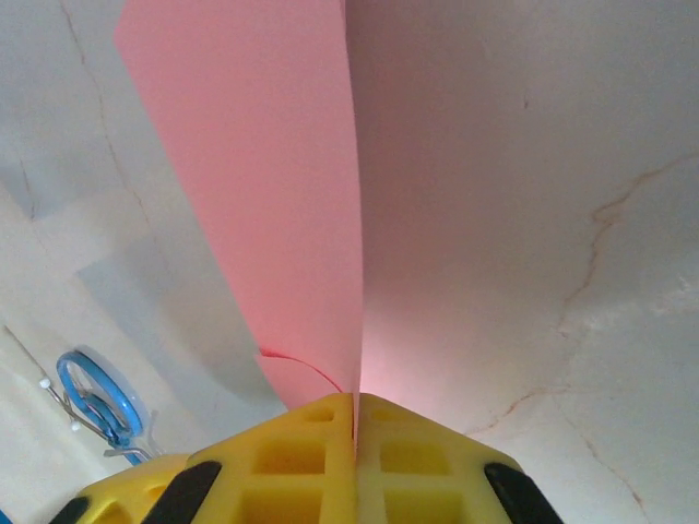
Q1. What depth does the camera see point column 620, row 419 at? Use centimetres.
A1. ~9.5 centimetres

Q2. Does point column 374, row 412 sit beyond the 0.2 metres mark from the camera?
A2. no

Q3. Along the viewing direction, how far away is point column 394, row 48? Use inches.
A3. ~3.2 inches

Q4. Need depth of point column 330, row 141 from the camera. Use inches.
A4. ~4.0 inches

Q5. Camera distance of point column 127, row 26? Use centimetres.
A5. ~12.3 centimetres

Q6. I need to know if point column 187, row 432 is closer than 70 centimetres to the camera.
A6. yes

